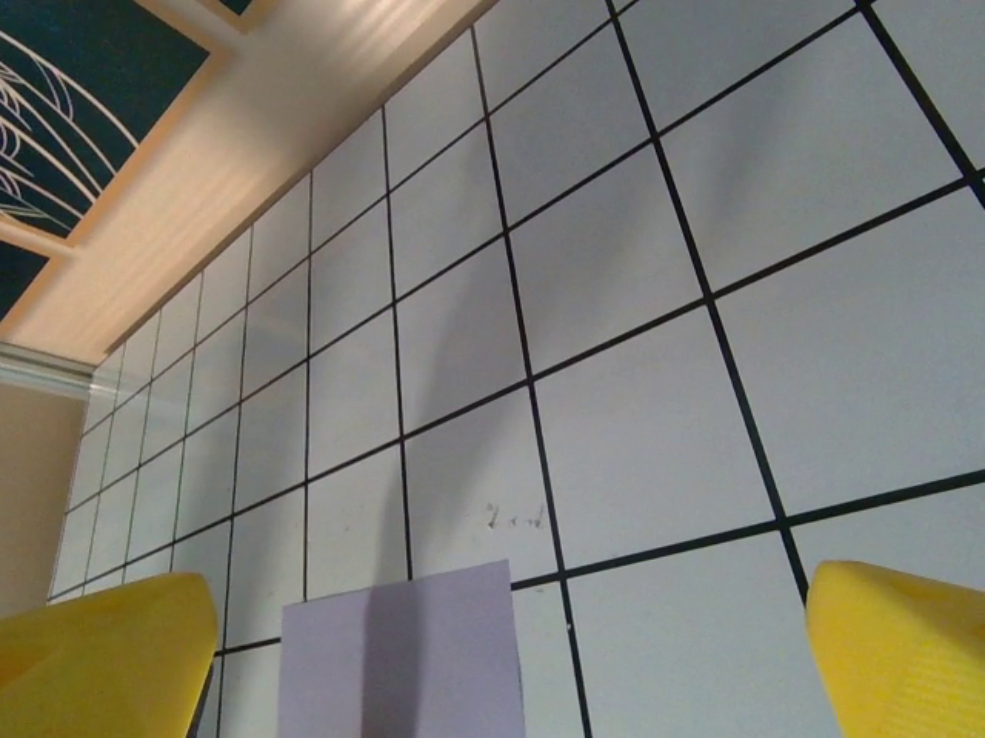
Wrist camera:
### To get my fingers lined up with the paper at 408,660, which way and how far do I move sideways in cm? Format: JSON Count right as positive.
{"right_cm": -4.7}

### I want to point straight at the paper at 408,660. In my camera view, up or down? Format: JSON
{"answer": "down"}

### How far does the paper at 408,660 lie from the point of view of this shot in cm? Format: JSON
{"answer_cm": 32.3}

